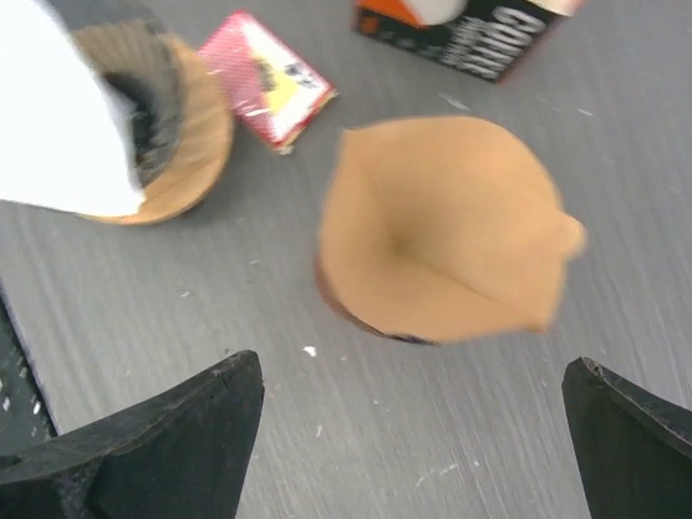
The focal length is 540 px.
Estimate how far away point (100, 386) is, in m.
0.399
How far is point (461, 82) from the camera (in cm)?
46.1
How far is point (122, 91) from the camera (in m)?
0.306
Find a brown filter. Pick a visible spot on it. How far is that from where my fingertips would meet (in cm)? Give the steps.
Where the fingertips would meet: pixel (411, 367), depth ≈ 14.9 cm
Brown filter: pixel (439, 249), depth ≈ 25.5 cm
Forward = object depth − fingertip depth = 25.5 − 14.9 = 10.6 cm
Right of the fingertips ≈ 1.1 cm
Down from the fingertips ≈ -4.3 cm
Straight-line distance = √(forward² + right² + down²) = √(10.6² + 1.1² + (-4.3)²) = 11.5 cm
